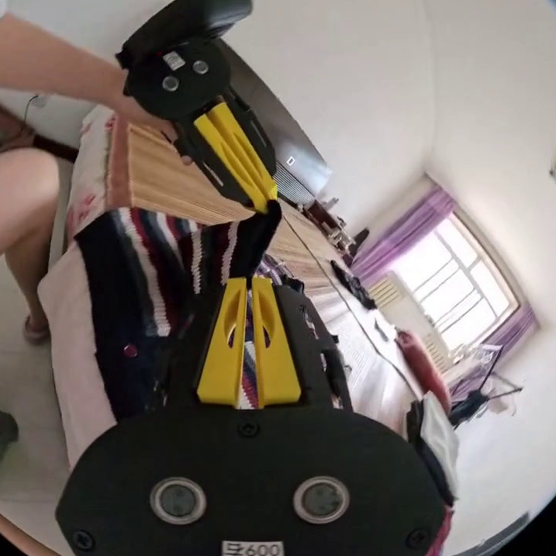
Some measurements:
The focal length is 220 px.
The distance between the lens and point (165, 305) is 0.34m.
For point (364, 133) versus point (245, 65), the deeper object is point (364, 133).
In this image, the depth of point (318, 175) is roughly 2.49m.
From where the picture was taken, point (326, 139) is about 2.11m away.
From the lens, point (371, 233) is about 4.84m away.
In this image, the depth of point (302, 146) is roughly 1.99m.
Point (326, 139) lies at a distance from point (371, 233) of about 3.23m.
